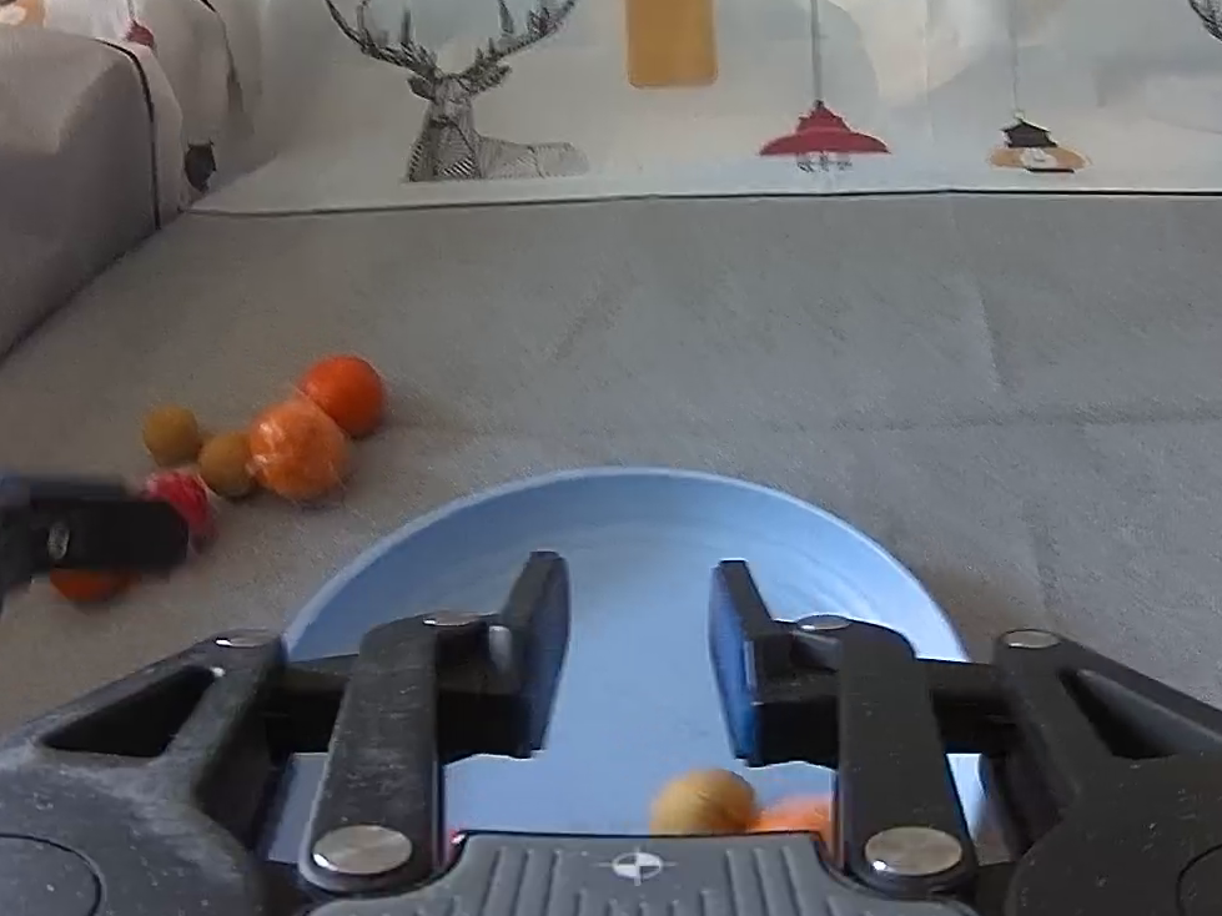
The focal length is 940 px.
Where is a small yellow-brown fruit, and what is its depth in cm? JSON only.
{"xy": [728, 793], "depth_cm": 19.4}
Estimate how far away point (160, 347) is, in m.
0.45
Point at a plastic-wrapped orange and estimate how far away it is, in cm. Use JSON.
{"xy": [298, 456], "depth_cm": 34.0}
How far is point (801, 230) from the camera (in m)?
0.49
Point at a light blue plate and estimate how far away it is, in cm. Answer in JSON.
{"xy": [638, 714], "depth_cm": 25.8}
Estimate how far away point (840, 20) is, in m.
0.58
